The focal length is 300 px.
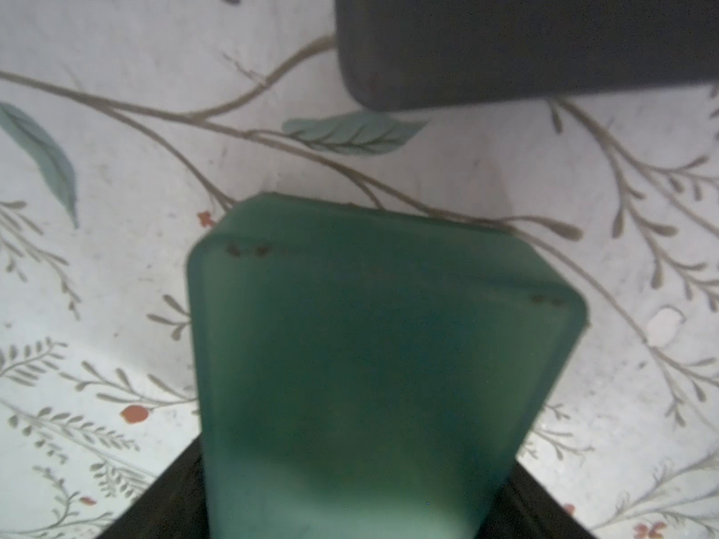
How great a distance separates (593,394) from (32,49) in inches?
6.11

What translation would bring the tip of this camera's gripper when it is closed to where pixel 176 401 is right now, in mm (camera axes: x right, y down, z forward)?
(-56, -10, 0)

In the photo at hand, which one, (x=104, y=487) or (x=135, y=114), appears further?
(x=104, y=487)

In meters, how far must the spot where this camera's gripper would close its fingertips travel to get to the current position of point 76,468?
0.11

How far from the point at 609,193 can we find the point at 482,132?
0.03 m

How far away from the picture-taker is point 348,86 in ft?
0.20

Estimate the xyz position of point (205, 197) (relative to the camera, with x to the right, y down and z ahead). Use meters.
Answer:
(-0.036, -0.016, 0.070)

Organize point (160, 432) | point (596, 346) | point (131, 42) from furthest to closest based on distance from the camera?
point (160, 432) → point (596, 346) → point (131, 42)

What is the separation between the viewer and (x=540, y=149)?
6.3 centimetres

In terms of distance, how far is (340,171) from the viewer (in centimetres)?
6.7

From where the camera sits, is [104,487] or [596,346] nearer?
[596,346]

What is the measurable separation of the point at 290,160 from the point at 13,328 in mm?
101

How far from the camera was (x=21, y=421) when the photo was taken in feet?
0.34

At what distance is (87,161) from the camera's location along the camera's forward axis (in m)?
0.07

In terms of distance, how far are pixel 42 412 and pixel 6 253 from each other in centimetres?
5.9

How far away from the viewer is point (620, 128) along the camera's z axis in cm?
6.1

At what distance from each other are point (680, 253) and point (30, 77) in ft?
0.48

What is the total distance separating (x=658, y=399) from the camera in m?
0.09

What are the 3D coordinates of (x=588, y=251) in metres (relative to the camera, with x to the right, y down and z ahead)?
(0.053, -0.004, 0.072)

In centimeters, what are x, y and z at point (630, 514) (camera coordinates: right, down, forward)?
(9.0, 7.6, 10.4)

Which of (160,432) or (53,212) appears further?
(160,432)

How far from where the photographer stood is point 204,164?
0.07 meters

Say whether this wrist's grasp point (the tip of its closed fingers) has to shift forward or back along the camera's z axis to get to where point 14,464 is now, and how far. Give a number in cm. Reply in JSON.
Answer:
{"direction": "forward", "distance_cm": 1.9}

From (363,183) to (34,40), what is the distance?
7.2cm

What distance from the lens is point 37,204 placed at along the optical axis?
7.2 centimetres

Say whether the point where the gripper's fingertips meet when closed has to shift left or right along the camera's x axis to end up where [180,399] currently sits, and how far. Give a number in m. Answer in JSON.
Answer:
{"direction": "left", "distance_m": 0.054}

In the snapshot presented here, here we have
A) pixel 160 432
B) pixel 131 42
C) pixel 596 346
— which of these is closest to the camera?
pixel 131 42
